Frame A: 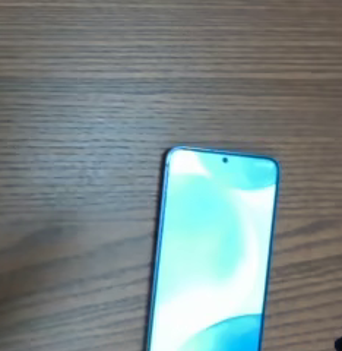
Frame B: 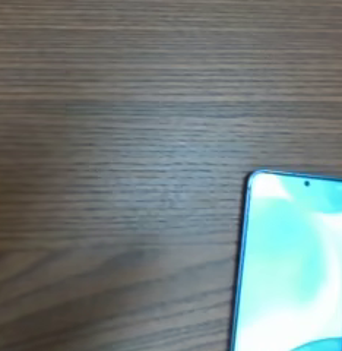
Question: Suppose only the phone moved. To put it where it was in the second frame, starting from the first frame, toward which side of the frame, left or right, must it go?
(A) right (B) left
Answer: A

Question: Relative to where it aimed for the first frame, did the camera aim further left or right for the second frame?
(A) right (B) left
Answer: B

